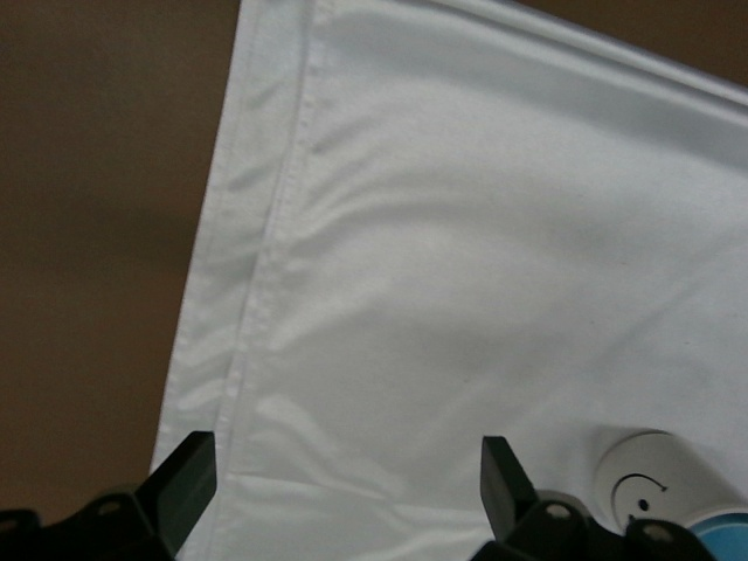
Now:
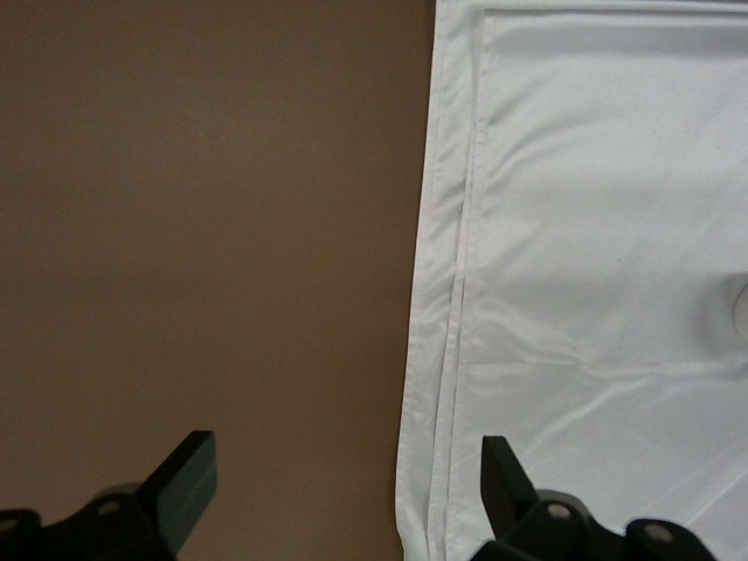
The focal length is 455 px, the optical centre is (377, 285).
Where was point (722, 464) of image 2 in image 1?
out of view
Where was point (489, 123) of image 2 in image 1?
[312, 150]
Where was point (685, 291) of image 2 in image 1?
[543, 436]
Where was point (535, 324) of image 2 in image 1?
[339, 440]
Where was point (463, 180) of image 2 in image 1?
[262, 225]
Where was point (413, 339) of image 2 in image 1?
[165, 427]
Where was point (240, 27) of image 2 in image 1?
out of view
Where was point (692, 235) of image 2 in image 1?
[567, 369]
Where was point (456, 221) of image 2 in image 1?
[244, 283]
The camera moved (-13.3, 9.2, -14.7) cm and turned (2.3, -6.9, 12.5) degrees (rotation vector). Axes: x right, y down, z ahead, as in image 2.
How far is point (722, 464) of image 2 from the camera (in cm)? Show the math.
Same point in image 1: out of view, so can't triangulate
Estimated depth ≈ 53.6 cm
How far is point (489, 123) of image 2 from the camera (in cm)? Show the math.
Same point in image 1: (312, 150)
Lens distortion: small
With the camera's turn undone = (312, 150) rotated by (-2.3, 6.9, -12.5) degrees = (342, 182)
Shift in x = 342 - 489 = -147 px
Pixels from centre = 342 - 377 = -35 px
Depth = (focal length · move right - pixels from centre · move ahead) / shift = (455 · (-13.3) - (-35) · (-14.7)) / (-147) = (-6051.5 - 514.5) / (-147) = -6566 / (-147) = 44.7 cm
